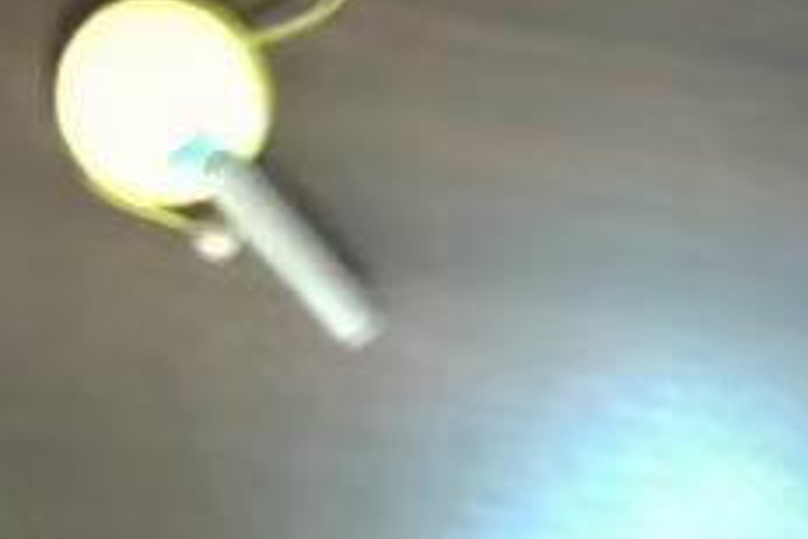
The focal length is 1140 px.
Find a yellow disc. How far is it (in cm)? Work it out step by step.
Pixel: (162, 89)
Edge pixels: (81, 162), (243, 23)
Span in the image = sqrt((243 - 81)^2 + (162 - 23)^2) = 213 px
True span: about 5.4 cm
Depth = focal length * true span / span in the image = 1140 * 5.4 / 213 = 28.9 cm
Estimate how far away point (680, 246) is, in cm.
32.2
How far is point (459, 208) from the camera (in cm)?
31.1
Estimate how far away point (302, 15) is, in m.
0.288
